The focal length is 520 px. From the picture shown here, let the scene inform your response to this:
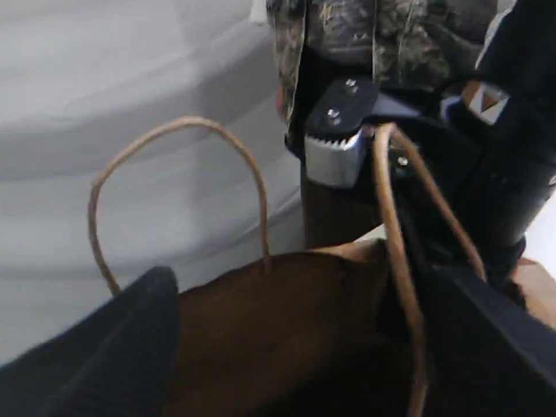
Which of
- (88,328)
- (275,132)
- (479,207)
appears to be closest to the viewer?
(88,328)

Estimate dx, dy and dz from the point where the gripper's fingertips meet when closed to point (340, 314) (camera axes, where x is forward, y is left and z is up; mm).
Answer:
(132, -24, -29)

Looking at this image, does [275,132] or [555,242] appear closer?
[555,242]

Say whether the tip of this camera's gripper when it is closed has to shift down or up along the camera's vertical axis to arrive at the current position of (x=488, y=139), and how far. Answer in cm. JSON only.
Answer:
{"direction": "up", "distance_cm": 5.1}

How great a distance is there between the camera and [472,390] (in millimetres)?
98

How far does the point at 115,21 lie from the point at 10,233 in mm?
474

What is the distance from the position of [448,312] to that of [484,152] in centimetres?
12.8

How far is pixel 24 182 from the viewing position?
1.03 m

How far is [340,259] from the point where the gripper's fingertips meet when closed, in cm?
12.0

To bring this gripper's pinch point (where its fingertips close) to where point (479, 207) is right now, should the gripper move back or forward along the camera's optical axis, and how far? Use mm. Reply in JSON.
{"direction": "forward", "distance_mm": 102}

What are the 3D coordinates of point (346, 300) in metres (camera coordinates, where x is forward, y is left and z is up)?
(0.252, -0.033, -0.044)

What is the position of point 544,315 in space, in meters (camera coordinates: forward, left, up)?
(0.201, -0.102, -0.041)

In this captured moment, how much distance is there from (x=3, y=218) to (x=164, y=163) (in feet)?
1.07

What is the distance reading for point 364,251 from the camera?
0.805 ft

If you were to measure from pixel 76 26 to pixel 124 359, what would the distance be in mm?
935

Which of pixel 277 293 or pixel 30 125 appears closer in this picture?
pixel 277 293

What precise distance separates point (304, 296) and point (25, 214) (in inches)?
38.00

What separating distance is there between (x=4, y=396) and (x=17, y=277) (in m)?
1.18

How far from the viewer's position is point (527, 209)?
22.5cm

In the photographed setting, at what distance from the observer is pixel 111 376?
8.7cm

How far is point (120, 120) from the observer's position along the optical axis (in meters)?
1.03

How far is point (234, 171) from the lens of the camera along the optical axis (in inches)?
49.29

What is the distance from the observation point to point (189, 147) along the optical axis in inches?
45.75

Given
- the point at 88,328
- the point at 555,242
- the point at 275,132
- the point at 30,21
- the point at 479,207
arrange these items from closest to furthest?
the point at 88,328 → the point at 479,207 → the point at 555,242 → the point at 30,21 → the point at 275,132

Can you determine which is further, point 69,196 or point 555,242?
point 69,196

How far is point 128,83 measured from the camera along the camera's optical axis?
3.257 feet

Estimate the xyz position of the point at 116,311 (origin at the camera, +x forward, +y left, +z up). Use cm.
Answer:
(9.6, 2.9, -1.8)
